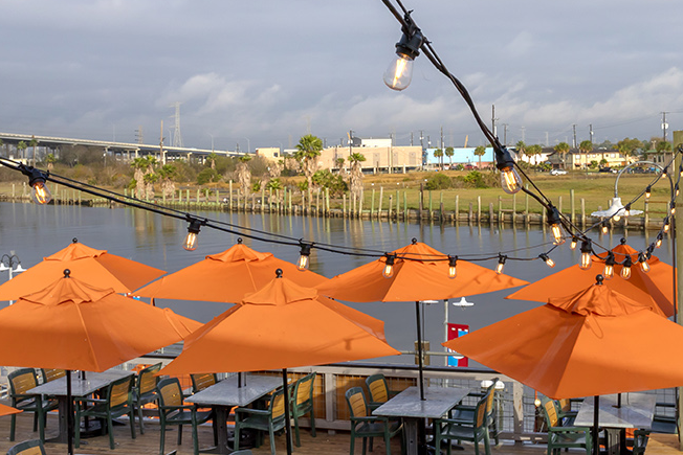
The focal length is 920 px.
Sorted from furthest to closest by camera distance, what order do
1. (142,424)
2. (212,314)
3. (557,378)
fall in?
(212,314), (142,424), (557,378)

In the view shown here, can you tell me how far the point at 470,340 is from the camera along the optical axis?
308 inches

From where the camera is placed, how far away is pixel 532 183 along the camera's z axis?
899 centimetres

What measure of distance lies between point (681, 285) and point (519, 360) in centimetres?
263

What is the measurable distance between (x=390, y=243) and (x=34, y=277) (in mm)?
61637

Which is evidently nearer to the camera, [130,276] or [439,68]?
[439,68]

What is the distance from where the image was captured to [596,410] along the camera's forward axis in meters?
7.18

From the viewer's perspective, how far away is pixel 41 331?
8887 millimetres

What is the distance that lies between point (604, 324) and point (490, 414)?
16.3ft

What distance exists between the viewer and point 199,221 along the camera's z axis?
11.6 m

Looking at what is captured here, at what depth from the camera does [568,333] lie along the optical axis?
7.12m

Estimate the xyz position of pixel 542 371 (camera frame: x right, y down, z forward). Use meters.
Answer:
(1.48, 1.05, 6.78)

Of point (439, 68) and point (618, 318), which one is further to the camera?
point (618, 318)

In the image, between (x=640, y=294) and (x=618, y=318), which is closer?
(x=618, y=318)

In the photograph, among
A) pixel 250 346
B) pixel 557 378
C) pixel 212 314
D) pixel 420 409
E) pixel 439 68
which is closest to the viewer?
pixel 439 68

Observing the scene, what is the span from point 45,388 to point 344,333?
17.6 ft

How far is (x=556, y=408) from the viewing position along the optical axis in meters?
10.9

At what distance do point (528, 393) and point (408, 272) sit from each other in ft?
10.2

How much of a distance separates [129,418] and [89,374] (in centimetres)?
83

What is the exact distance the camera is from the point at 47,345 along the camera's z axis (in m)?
8.70

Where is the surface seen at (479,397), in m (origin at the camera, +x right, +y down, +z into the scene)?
(1.76, 2.13, 11.79)

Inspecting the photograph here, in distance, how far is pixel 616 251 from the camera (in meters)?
10.5

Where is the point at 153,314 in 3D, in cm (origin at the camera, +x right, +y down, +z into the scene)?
(-192, 87, 975)
